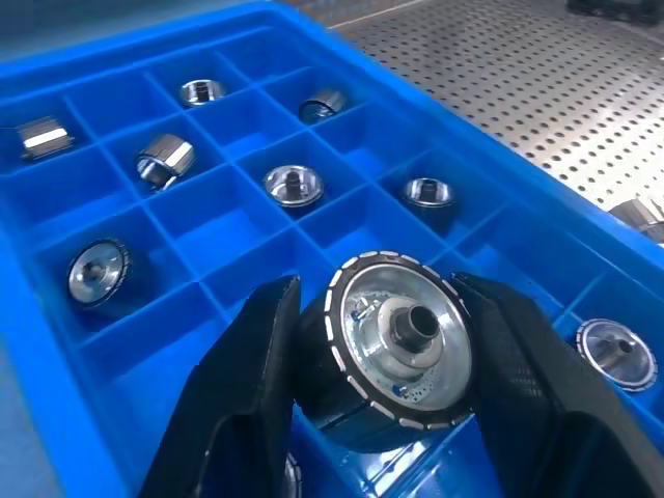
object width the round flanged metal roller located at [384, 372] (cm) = 4
